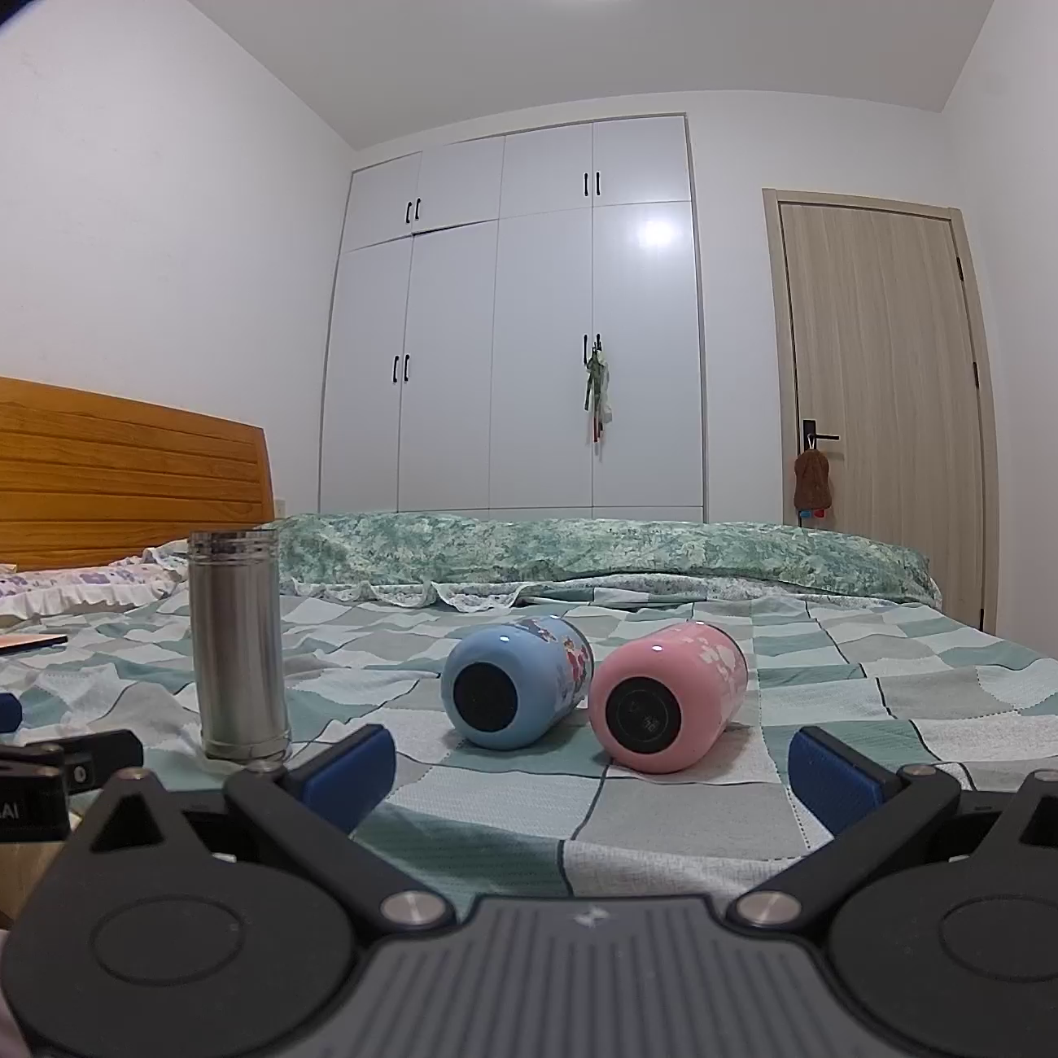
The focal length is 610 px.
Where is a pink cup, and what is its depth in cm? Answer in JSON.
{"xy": [668, 698], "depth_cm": 32.7}
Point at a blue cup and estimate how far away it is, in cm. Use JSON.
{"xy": [516, 682], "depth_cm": 36.7}
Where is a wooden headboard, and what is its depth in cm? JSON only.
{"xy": [97, 465], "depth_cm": 126.1}
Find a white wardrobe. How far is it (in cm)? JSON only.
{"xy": [528, 326], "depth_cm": 233.0}
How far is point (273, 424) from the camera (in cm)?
220.7
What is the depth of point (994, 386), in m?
2.00
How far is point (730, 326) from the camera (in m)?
2.19
